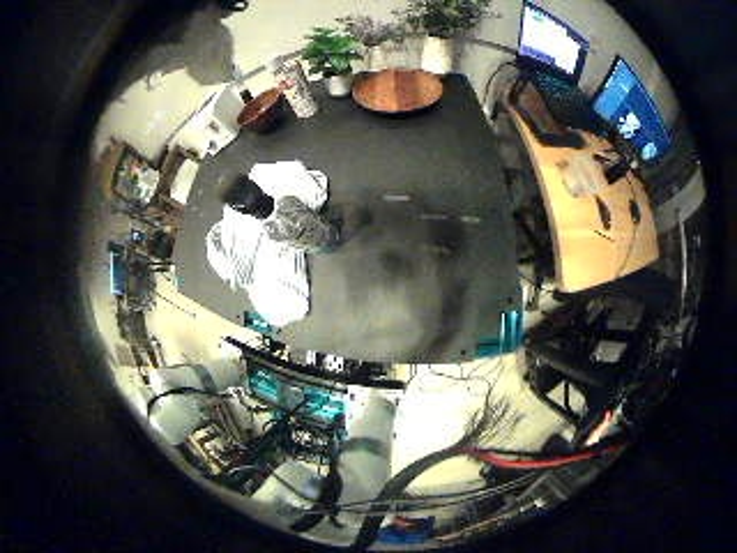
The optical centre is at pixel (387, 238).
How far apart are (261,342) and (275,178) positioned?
1.642 ft

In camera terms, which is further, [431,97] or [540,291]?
[540,291]

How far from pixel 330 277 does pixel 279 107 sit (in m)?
0.560

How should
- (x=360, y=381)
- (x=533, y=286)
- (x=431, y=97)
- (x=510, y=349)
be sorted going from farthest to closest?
(x=533, y=286)
(x=431, y=97)
(x=360, y=381)
(x=510, y=349)

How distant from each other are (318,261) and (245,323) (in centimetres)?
27.2

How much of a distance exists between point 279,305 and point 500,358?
1.310 meters

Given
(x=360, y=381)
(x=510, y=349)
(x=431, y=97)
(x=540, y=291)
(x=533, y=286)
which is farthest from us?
(x=533, y=286)

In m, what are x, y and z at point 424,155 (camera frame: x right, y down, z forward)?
(0.078, -0.182, 0.380)

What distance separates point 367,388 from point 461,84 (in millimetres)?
963

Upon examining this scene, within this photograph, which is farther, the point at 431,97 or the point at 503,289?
the point at 431,97

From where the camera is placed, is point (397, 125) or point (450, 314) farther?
point (397, 125)

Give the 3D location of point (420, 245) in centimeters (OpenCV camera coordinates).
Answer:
(5.5, 2.2, 32.4)

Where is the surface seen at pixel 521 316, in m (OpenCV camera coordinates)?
(0.264, 0.169, 0.275)

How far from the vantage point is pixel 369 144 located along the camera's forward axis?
40.1cm

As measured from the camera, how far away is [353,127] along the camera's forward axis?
423mm

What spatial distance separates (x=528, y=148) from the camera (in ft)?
1.311

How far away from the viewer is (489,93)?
575 millimetres

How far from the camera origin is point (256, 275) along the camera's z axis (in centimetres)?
31.1

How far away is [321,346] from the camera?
28.1 centimetres

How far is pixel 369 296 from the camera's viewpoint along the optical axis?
0.999ft

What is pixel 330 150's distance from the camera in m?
0.406

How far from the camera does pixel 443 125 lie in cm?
40.4

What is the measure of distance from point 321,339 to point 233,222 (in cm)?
29.2
